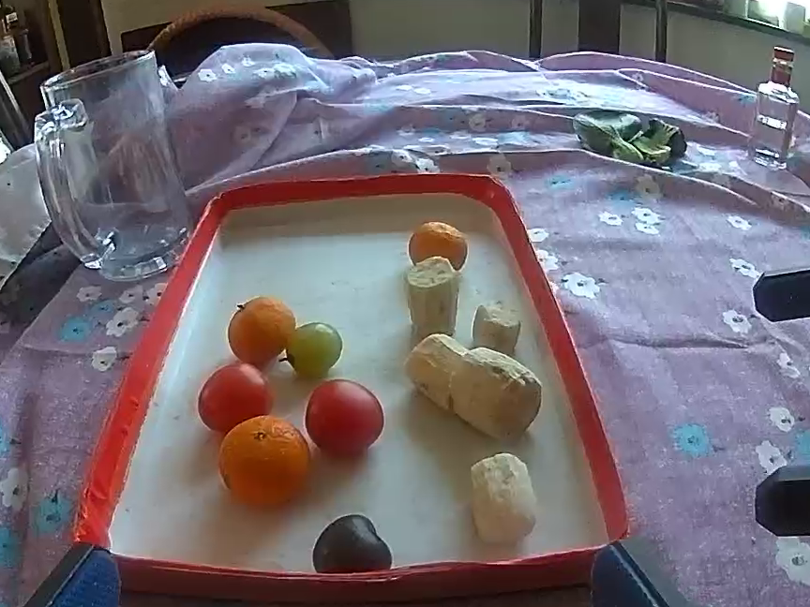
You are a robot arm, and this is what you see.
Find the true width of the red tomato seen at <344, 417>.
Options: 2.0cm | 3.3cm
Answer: 3.3cm
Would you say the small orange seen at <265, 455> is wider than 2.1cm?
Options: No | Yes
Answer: Yes
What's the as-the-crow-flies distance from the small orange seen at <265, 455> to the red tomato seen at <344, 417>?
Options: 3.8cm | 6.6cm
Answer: 3.8cm
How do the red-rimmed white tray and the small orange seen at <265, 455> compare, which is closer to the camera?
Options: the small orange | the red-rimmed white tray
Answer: the small orange
